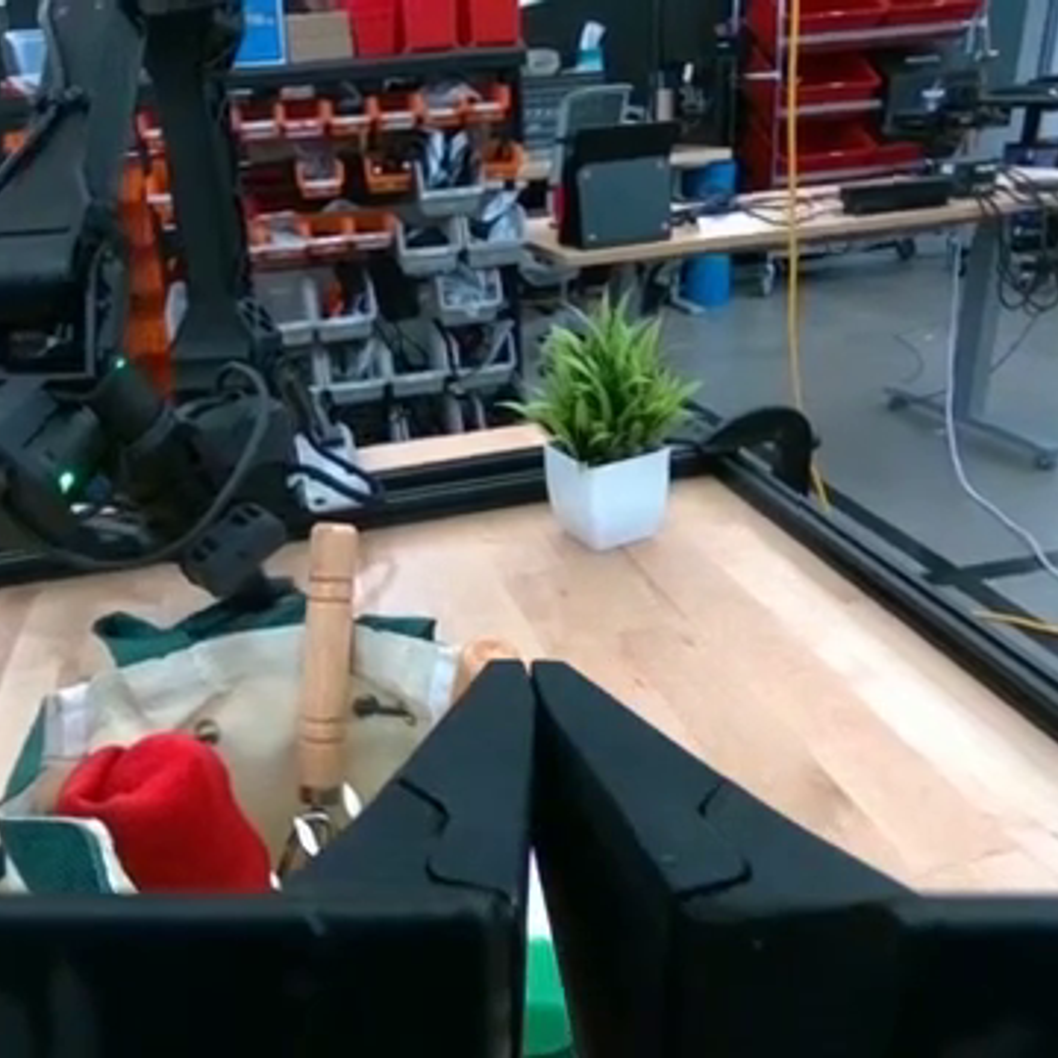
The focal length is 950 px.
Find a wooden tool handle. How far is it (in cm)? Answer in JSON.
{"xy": [336, 539], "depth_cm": 33.9}
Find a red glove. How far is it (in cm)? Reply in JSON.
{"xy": [151, 789], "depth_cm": 27.5}
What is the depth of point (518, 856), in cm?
6.4
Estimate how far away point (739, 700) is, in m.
0.51
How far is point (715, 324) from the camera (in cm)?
447.7
